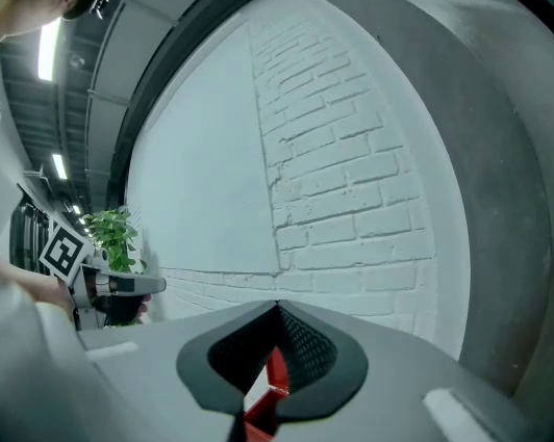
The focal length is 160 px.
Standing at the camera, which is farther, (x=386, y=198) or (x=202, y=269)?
(x=202, y=269)

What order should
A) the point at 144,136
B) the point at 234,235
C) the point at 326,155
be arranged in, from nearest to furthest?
the point at 326,155 < the point at 234,235 < the point at 144,136

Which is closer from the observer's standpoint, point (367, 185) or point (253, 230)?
point (367, 185)

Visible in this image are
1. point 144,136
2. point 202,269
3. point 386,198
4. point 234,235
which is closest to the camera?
point 386,198

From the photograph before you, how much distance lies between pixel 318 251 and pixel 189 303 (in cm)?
79.7

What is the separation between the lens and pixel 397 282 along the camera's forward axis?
0.281 m

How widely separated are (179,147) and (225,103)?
45.3cm

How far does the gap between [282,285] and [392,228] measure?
0.322m

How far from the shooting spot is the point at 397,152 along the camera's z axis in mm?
287

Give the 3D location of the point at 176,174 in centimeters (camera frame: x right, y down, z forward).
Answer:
(-61.3, -29.0, 85.1)

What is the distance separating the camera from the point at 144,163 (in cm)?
142.0

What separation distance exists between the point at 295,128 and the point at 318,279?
0.431 m

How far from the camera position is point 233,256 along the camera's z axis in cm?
54.5

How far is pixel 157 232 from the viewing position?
1.012m

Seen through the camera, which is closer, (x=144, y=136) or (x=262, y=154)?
(x=262, y=154)

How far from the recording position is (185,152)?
797 millimetres

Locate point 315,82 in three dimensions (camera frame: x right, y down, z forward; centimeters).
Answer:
(11.7, -43.3, 39.3)

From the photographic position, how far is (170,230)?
2.861 ft

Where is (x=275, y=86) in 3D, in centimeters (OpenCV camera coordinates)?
(-0.6, -48.8, 47.3)

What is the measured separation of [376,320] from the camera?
295 millimetres

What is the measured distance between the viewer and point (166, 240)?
91.2cm

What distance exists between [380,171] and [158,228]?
1.313 m

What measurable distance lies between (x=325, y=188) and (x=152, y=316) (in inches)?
79.80
